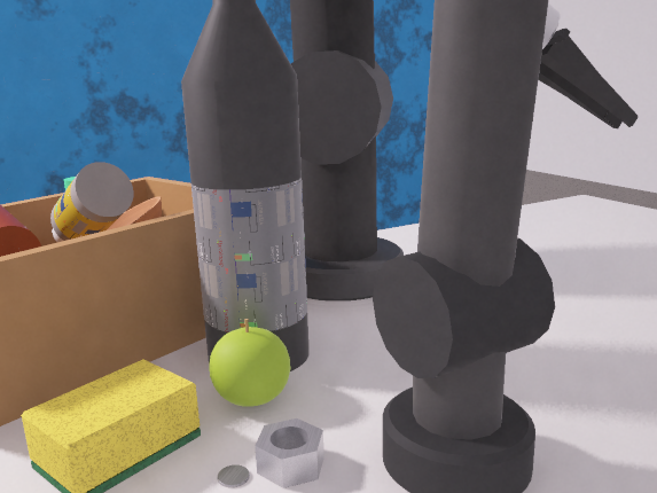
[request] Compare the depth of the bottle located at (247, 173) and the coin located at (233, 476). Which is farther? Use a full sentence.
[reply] Of the two, the bottle located at (247, 173) and the coin located at (233, 476), the farther is the bottle.
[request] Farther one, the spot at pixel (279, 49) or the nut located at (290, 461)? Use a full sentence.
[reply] Between the spot at pixel (279, 49) and the nut located at (290, 461), the greater distance from the camera belongs to the spot at pixel (279, 49).
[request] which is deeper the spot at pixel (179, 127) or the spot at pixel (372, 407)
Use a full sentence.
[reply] Between the spot at pixel (179, 127) and the spot at pixel (372, 407), the more distant from the lens is the spot at pixel (179, 127).
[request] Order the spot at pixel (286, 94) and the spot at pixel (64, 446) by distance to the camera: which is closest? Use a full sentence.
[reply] Checking the spot at pixel (286, 94) against the spot at pixel (64, 446), the one with less depth is the spot at pixel (64, 446).
